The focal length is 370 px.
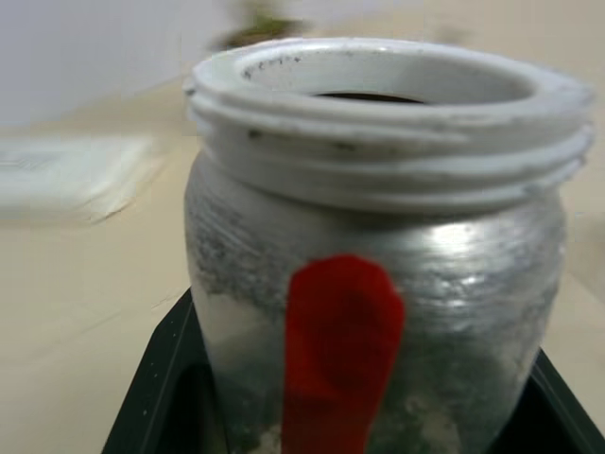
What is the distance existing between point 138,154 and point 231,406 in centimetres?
33.8

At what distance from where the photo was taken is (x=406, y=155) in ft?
0.30

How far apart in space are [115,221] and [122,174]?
0.193 feet

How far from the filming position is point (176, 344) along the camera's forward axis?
63 millimetres

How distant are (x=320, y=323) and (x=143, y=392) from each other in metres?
0.03

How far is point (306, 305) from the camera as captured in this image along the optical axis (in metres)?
0.06

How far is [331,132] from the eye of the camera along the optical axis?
82mm

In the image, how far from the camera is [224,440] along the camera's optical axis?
2.35 inches

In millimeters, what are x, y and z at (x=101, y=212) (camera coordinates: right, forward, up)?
(-165, 304, 13)

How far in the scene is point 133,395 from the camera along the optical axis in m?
0.06

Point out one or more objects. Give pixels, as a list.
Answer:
- jar [465, 307]

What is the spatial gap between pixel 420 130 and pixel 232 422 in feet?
0.26

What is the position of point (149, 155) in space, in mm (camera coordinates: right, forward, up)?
(-142, 345, 68)

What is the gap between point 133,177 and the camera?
32.8 cm

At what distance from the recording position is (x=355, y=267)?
6.0cm
